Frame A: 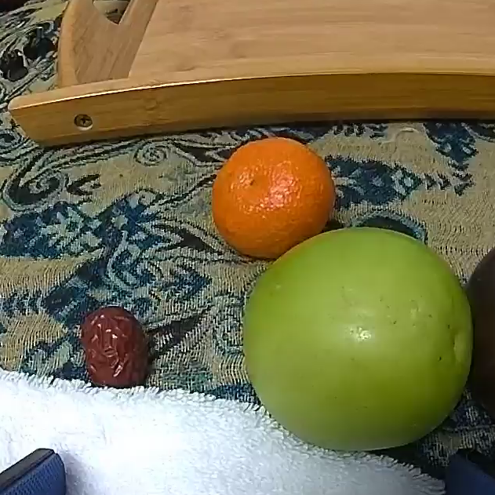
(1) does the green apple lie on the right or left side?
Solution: right
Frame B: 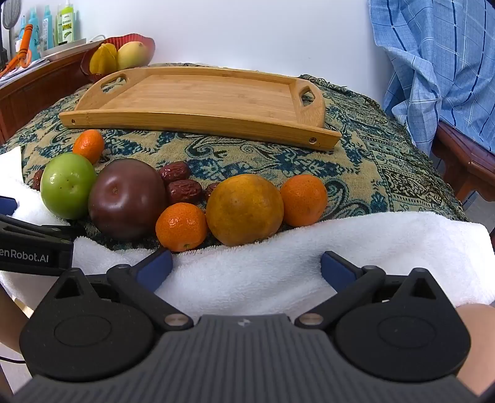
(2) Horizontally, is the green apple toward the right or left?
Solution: left
